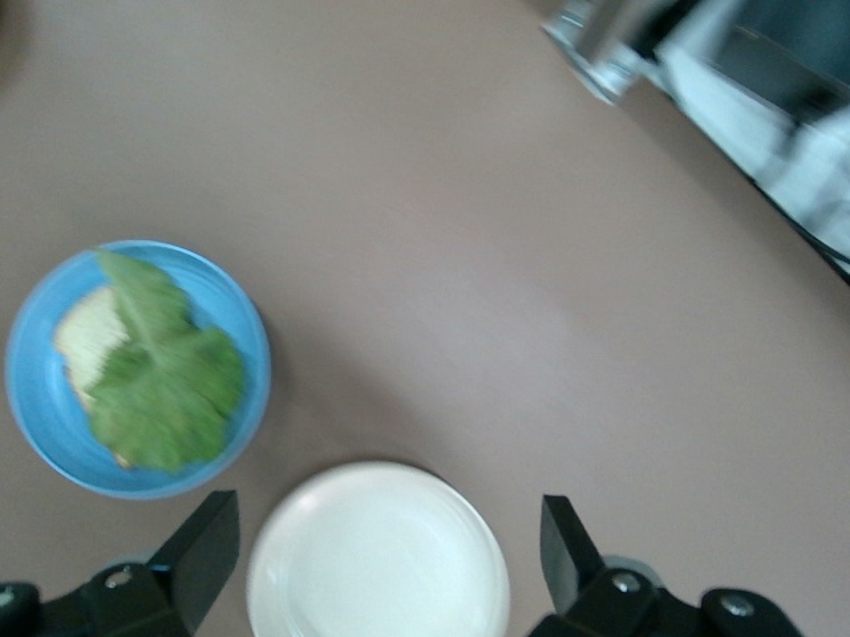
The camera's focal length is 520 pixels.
cream-white plate (x, y)	(379, 584)
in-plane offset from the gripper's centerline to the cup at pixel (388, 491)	Not visible
